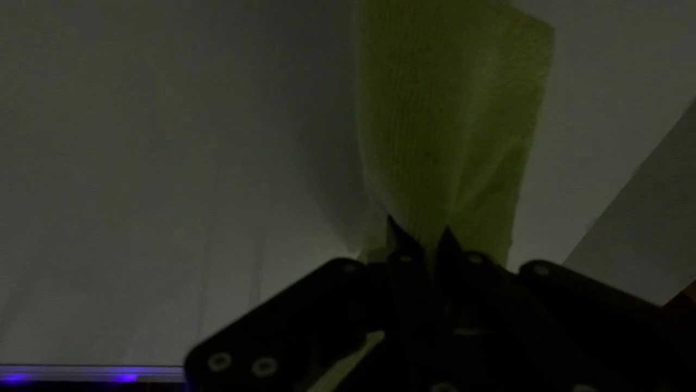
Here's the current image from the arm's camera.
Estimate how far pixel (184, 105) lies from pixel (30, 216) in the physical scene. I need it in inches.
about 5.0 inches
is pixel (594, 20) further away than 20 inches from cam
no
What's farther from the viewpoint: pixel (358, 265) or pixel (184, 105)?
pixel (184, 105)
